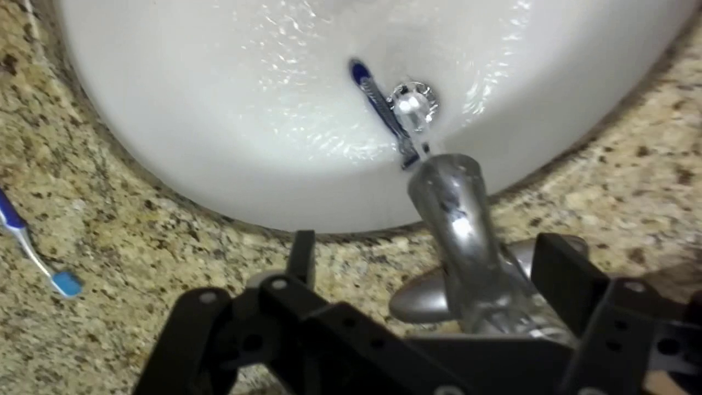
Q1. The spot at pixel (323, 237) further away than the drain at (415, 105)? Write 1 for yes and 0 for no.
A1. 1

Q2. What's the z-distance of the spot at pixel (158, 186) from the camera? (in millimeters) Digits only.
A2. 311

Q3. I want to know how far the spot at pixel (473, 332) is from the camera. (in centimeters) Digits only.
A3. 27.0

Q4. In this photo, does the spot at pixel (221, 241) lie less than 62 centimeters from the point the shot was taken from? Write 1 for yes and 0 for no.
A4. 1

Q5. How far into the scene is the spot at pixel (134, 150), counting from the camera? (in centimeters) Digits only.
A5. 31.1

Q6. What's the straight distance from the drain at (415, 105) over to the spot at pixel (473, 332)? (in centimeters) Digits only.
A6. 16.1

